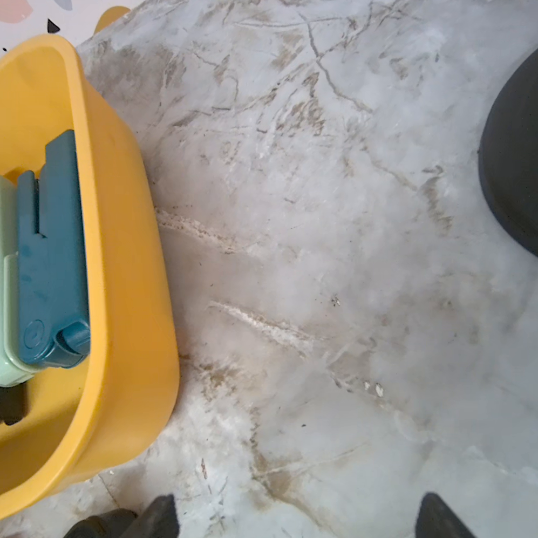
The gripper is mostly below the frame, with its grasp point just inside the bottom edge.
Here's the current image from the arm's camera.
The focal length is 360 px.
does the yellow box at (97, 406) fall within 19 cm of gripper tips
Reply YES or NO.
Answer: YES
